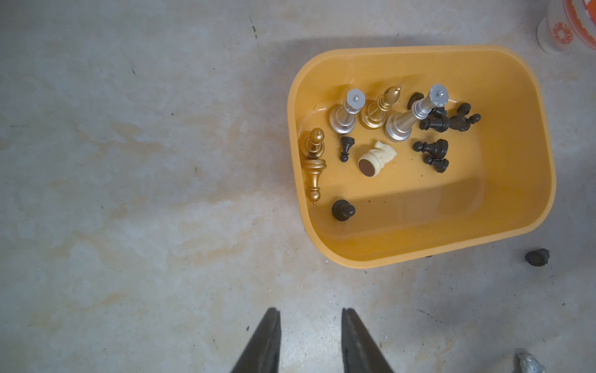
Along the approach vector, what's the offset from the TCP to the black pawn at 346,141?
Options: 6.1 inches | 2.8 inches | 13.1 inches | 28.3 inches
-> 6.1 inches
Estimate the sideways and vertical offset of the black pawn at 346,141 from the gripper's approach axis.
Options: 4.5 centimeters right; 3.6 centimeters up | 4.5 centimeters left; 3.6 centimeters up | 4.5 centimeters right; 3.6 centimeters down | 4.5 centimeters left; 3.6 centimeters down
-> 4.5 centimeters right; 3.6 centimeters up
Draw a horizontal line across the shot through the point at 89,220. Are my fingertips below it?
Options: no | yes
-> yes
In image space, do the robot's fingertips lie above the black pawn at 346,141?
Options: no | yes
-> no
